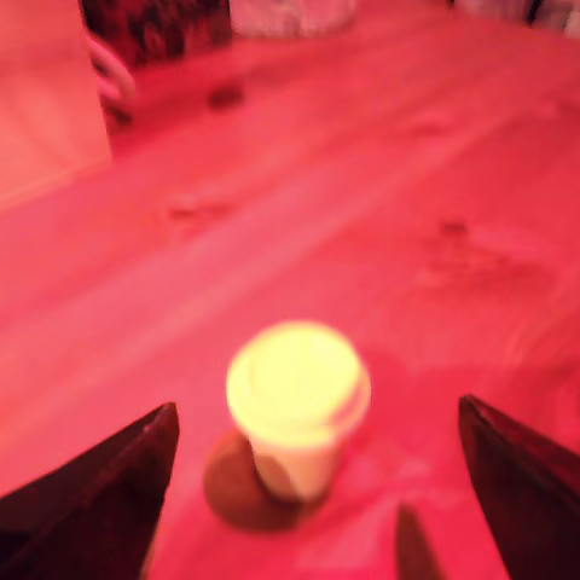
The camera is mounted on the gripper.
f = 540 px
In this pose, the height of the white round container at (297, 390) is 4.5 centimeters.
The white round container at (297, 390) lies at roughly 12.8 centimeters from the camera.
